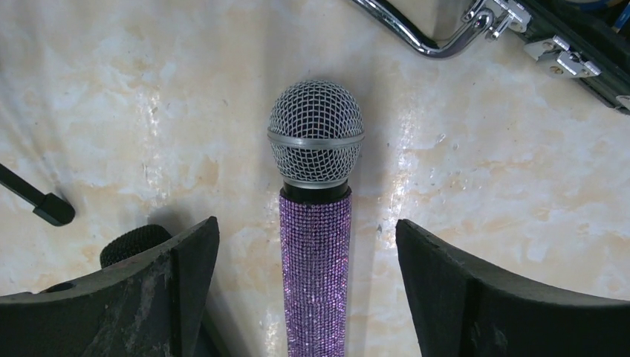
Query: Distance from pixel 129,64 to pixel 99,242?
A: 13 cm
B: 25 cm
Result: A
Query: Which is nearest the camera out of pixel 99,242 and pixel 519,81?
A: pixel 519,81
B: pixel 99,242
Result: A
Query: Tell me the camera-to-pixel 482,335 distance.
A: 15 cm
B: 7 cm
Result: B
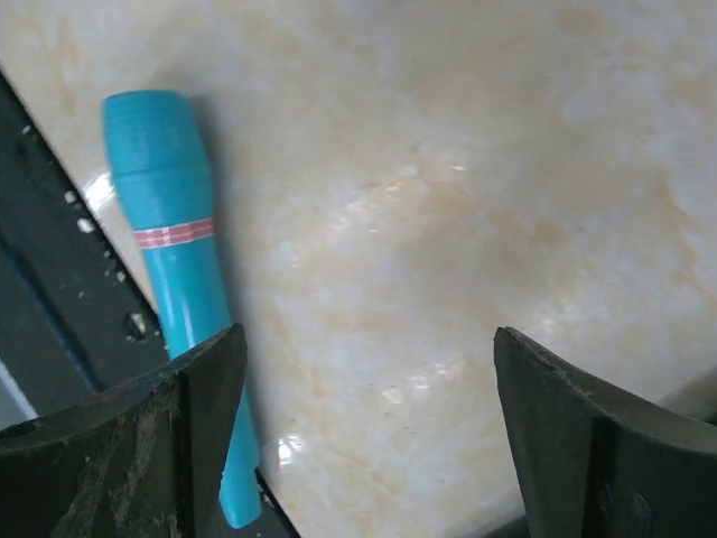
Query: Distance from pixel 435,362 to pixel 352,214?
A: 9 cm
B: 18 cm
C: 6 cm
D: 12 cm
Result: A
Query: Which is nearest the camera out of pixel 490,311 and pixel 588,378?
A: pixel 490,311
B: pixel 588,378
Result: B
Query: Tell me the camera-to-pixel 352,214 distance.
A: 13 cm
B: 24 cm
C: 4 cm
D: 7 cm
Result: B
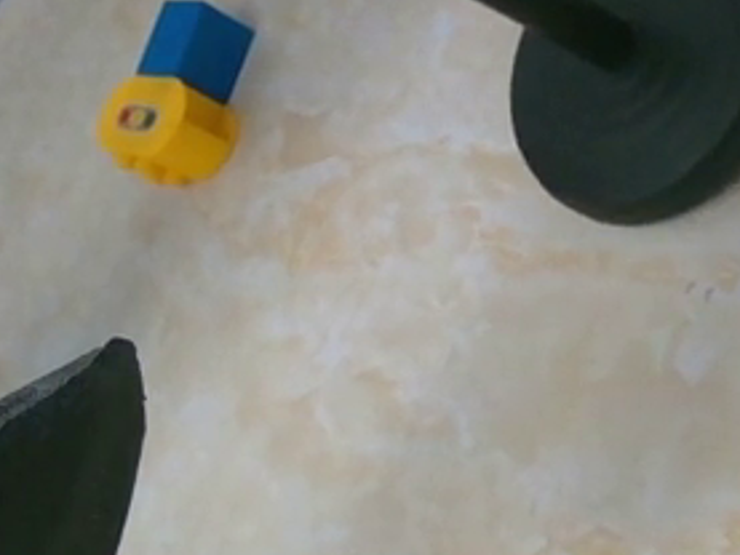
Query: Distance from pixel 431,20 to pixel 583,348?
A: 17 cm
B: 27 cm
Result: A
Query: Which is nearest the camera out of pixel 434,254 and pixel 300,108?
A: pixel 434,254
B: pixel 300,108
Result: A
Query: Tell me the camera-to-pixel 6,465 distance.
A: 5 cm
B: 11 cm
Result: B
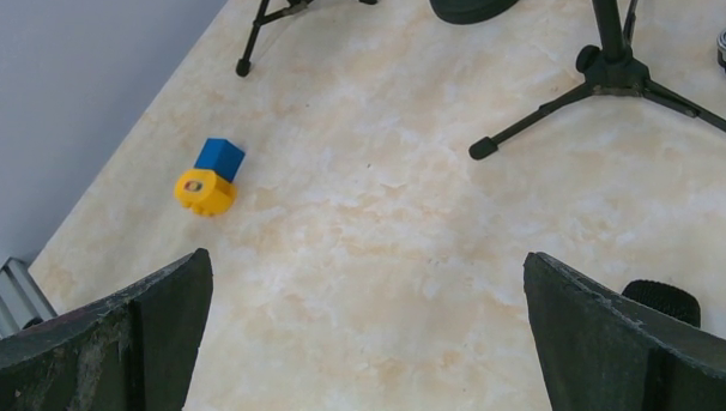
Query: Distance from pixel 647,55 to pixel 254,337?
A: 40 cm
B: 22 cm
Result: A
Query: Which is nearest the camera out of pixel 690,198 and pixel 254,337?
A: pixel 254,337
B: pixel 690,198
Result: B
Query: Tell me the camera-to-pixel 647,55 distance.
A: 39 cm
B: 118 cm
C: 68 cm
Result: A
